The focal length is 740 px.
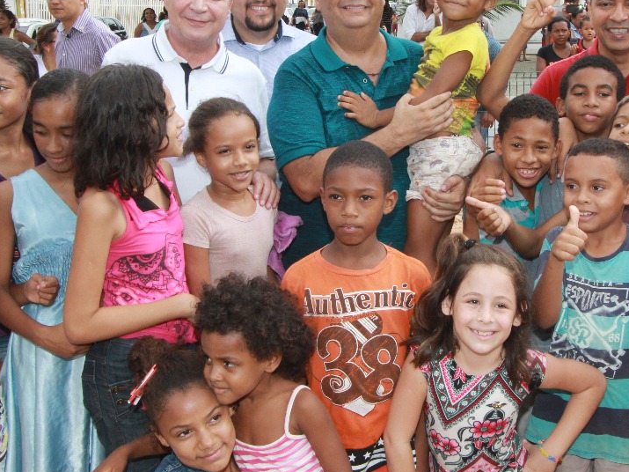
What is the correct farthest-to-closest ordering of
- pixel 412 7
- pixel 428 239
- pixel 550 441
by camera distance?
pixel 412 7 > pixel 428 239 > pixel 550 441

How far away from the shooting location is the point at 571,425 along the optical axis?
2.22m

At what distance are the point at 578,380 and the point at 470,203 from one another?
700 millimetres

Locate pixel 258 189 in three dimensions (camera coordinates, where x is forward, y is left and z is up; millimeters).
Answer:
(2729, 201, 169)

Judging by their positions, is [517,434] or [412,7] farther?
[412,7]

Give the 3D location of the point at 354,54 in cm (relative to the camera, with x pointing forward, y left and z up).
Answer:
(293, -16, 73)

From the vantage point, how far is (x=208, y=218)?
2592mm

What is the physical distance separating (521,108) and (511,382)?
1.04m

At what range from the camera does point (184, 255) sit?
2.58 meters

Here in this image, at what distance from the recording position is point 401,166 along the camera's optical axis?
297cm

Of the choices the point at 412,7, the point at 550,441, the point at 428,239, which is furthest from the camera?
the point at 412,7

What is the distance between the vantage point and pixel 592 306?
2312mm

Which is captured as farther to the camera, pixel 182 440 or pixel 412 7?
pixel 412 7

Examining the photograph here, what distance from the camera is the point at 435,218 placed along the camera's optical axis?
2844 millimetres

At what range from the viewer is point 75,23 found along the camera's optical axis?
7.05 metres

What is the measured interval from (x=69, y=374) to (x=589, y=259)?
69.5 inches

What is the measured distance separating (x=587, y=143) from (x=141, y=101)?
143 cm

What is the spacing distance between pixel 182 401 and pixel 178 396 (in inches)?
0.8

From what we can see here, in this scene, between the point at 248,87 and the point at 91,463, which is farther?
the point at 248,87

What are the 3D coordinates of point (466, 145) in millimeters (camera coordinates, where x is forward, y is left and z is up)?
(2868, -601, 356)

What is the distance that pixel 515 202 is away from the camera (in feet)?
9.10

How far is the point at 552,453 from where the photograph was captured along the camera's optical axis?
7.36ft

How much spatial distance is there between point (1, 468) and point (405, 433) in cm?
136
